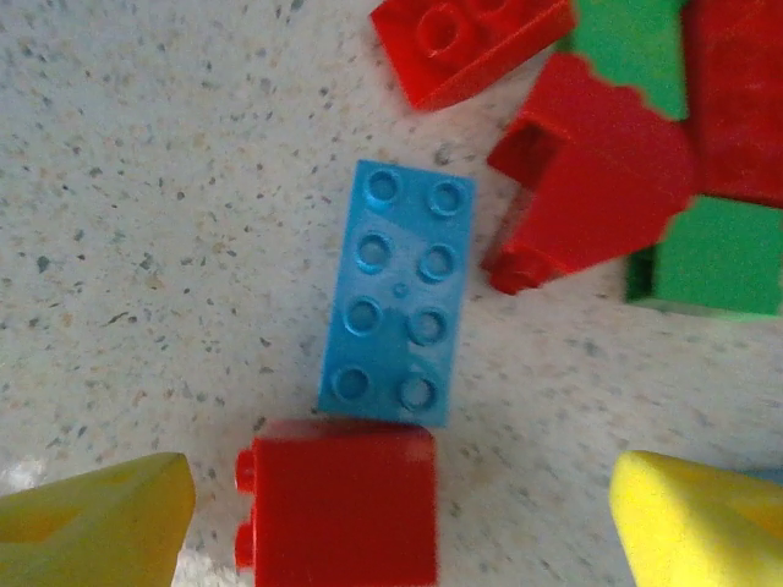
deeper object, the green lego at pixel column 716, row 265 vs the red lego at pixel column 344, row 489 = green lego
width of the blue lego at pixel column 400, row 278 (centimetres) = 3
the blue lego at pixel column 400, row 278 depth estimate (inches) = 5
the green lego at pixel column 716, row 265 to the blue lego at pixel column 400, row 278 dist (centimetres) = 9
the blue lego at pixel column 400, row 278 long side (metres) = 0.06
